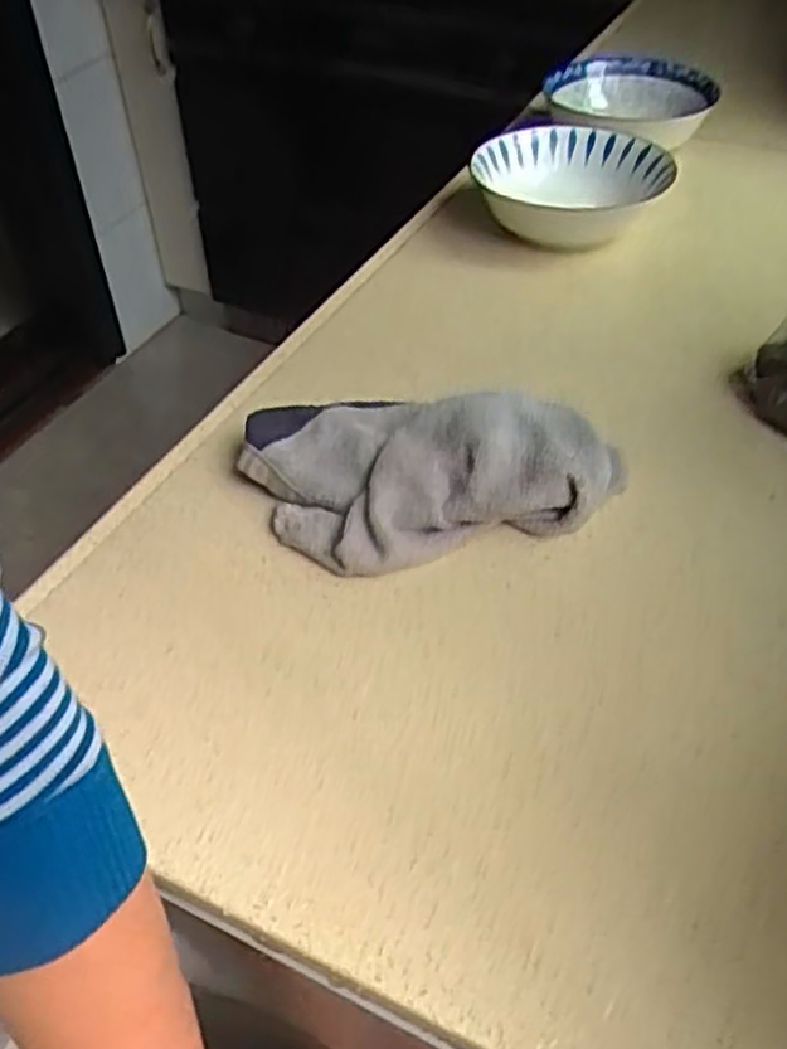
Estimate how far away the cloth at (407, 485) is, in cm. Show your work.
Endpoints: (240, 475), (615, 450)
Actual span ≈ 23.7 cm
Apparent span = √((615 - 240)² + (475 - 450)²) = 376 px
Focal length ≈ 830 px
Distance = focal length · actual span / apparent span = 830 · 23.7 / 376 = 52.3 cm
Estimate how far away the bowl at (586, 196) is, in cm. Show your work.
Endpoints: (469, 163), (671, 189)
Actual span ≈ 18.6 cm
Apparent span = √((671 - 469)² + (189 - 163)²) = 204 px
Distance = focal length · actual span / apparent span = 830 · 18.6 / 204 = 75.7 cm
